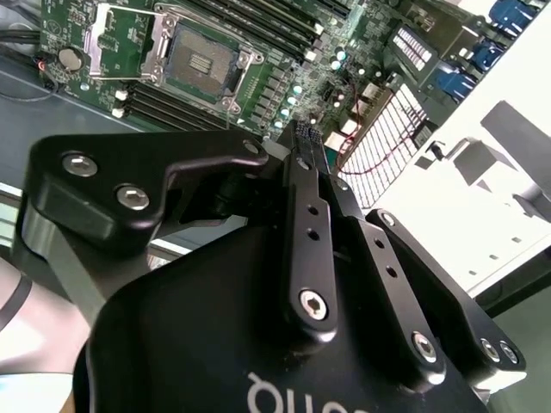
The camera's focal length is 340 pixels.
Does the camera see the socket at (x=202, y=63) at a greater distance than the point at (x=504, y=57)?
yes
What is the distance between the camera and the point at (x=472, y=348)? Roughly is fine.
It's roughly 9cm from the lens.
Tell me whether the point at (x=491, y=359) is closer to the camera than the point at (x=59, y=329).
yes
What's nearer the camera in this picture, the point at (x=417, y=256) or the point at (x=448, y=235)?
Going with the point at (x=417, y=256).
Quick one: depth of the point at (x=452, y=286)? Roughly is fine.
Looks like 11cm.
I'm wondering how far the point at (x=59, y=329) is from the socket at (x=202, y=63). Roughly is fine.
34cm
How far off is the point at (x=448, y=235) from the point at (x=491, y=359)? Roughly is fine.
I'd say 43cm.
